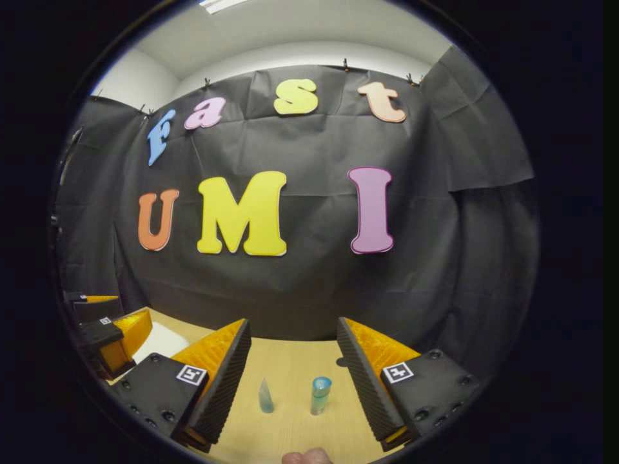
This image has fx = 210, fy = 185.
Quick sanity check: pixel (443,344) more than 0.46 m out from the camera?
Yes
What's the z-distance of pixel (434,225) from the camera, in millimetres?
738 mm
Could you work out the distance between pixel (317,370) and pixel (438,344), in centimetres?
69 cm
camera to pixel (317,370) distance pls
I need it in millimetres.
497 mm
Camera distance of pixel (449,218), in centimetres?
75 cm
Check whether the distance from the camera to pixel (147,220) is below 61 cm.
No
